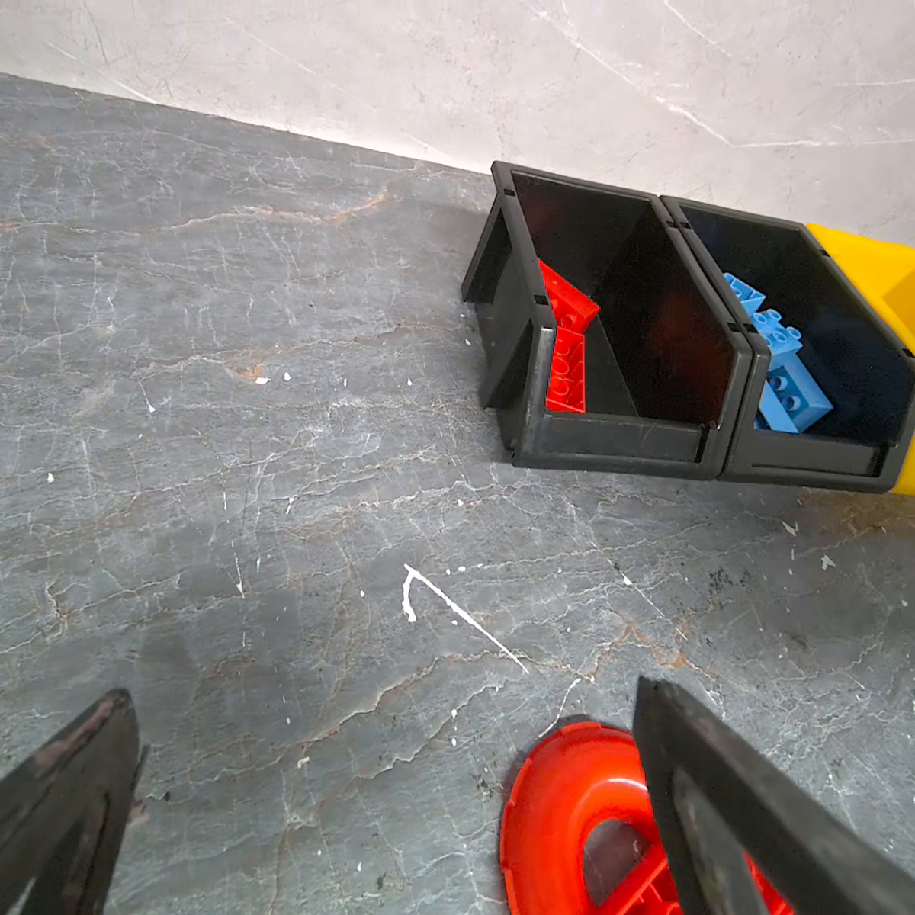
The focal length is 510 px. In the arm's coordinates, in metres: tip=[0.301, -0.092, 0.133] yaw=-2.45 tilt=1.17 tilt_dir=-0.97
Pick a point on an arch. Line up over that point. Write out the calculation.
Arch: at (557, 791)
Spot straight below the gripper: (325, 810)
Error right in the image ≈ 0.087 m
Error up in the image ≈ 0.005 m
Image right, in the arm's axes = (cos(yaw), sin(yaw)) = (cos(-2.45), sin(-2.45)) = (-0.770, -0.638)
Image up, in the arm's axes = (-sin(yaw), cos(yaw)) = (0.638, -0.770)
Move = error right · image right + error up · image up = 0.087 · (-0.770, -0.638) + 0.005 · (0.638, -0.770) = (-0.064, -0.059) m
Target = tip + move = (0.301, -0.092) + (-0.064, -0.059) = (0.237, -0.151) m
Distance to move = √((-0.064)² + (-0.059)²) = 0.087 m
Lined up already (within 0.02 m)? 0.087 ≥ 0.02, so no
